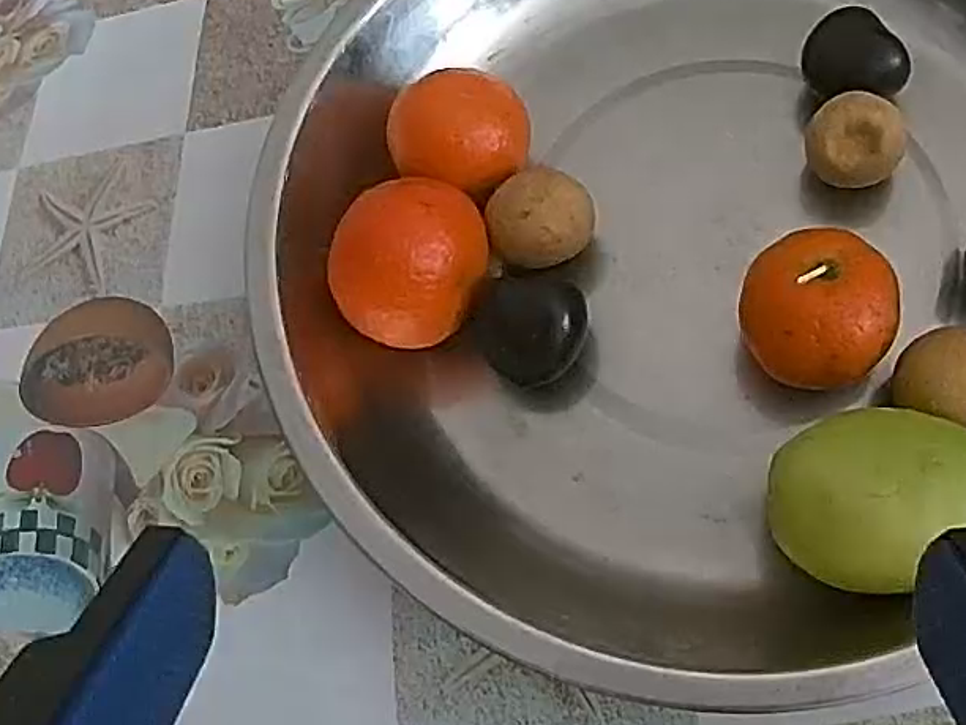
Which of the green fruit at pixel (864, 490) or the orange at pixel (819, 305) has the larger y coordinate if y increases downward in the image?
The green fruit.
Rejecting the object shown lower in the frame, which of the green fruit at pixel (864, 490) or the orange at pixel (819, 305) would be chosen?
The orange.
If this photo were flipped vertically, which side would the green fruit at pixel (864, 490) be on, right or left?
Right.
